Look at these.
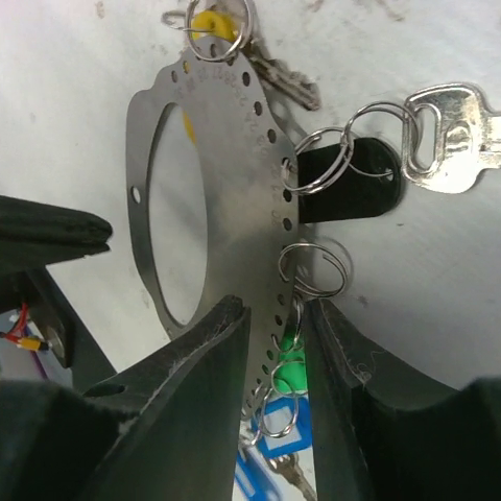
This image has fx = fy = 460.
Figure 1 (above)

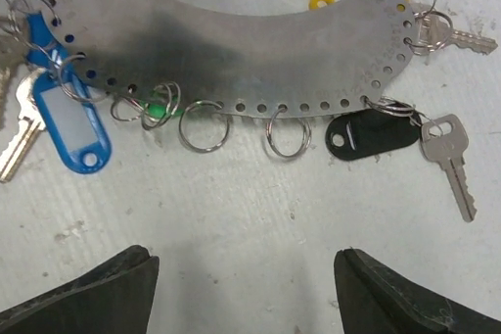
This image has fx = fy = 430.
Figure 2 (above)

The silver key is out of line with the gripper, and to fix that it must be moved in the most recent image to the left.
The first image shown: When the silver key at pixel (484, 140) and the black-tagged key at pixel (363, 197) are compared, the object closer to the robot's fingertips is the black-tagged key.
